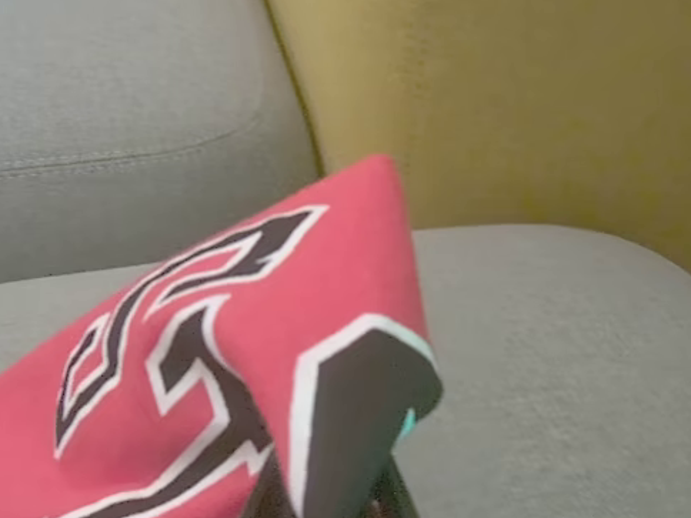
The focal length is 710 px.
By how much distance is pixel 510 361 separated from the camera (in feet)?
0.933

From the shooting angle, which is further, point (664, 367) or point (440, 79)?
point (440, 79)

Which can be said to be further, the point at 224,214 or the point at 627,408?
the point at 224,214

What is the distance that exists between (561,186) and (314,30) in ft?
0.657

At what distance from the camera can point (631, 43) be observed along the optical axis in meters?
0.393

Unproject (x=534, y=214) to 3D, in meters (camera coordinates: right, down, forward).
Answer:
(0.115, -0.025, 0.448)

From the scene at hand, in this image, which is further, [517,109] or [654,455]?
[517,109]

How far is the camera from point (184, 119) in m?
0.479

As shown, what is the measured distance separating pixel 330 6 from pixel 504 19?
0.462ft

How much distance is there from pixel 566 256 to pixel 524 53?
4.23 inches

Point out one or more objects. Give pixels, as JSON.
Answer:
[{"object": "garment", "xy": [4, 503]}]

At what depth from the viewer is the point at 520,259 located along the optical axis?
13.87 inches

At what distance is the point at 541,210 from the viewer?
44.8 cm

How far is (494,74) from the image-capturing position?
39.4 cm

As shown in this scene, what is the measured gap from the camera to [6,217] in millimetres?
441

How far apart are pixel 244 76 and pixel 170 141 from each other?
0.085m

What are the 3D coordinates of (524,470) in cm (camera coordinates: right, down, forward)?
(6.2, 7.3, 23.7)

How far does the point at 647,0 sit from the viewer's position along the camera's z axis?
380mm
